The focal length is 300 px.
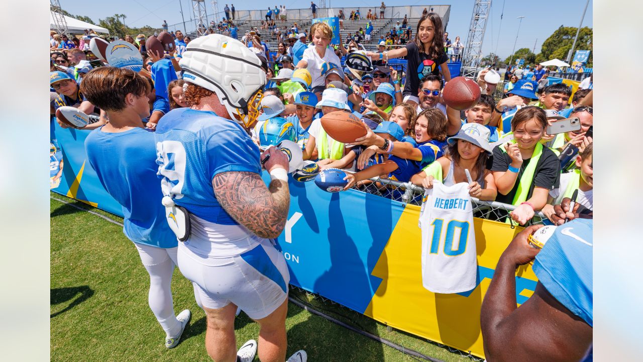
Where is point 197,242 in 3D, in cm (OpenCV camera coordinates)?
(-73, 36, 180)

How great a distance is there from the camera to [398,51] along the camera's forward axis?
14.6ft

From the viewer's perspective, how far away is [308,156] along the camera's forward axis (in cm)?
372

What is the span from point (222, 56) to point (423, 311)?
2.80 meters

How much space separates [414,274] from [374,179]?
38.5 inches

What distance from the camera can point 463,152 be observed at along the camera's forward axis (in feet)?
8.87

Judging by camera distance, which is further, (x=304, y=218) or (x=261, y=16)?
(x=261, y=16)

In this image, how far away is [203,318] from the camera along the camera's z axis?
334 centimetres

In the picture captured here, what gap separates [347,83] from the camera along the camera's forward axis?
240 inches

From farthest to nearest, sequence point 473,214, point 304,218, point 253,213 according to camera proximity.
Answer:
1. point 304,218
2. point 473,214
3. point 253,213

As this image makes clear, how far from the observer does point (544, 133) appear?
2799 millimetres

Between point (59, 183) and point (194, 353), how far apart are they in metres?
4.81

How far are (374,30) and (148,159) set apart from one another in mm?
35767

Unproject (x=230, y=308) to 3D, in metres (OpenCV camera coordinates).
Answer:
(-0.64, 0.89, 2.13)

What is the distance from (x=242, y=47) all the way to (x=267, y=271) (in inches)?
52.7

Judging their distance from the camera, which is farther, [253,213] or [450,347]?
[450,347]

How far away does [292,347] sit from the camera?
2.99 m

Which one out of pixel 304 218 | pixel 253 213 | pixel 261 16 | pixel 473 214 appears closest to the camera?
pixel 253 213

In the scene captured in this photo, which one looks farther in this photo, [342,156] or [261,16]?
[261,16]

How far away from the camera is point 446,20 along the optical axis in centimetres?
3775

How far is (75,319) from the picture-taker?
328 cm

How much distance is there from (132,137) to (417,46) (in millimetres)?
3962

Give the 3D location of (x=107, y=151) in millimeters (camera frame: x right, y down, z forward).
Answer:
(-1556, -218, 2215)
